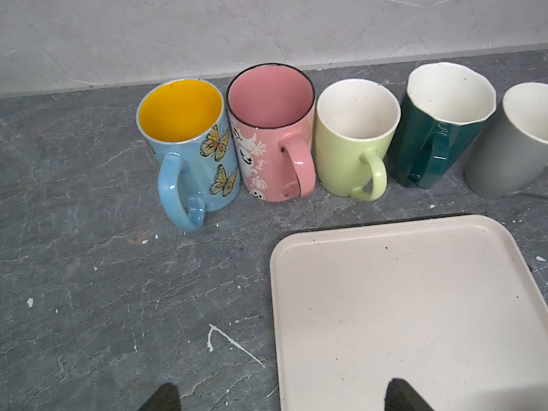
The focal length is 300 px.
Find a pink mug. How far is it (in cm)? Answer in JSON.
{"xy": [269, 92], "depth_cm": 32.0}
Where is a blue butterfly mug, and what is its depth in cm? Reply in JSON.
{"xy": [181, 116], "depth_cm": 32.3}
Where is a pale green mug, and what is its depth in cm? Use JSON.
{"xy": [358, 107], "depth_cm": 33.0}
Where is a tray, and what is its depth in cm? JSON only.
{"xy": [416, 300], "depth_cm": 31.0}
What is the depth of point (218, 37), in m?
0.477
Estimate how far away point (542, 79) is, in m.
0.460
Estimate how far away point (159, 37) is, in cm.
47.1
